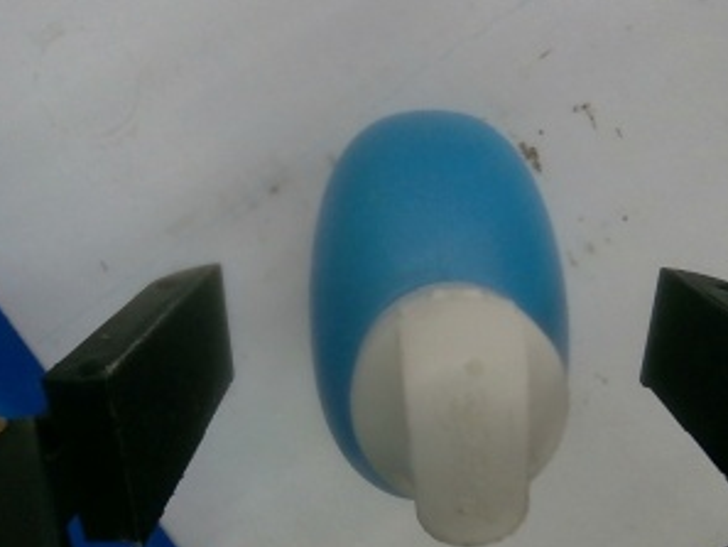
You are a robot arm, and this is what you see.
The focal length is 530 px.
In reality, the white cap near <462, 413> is thirty-two millimetres wide.
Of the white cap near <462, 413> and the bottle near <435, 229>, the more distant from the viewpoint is the bottle.
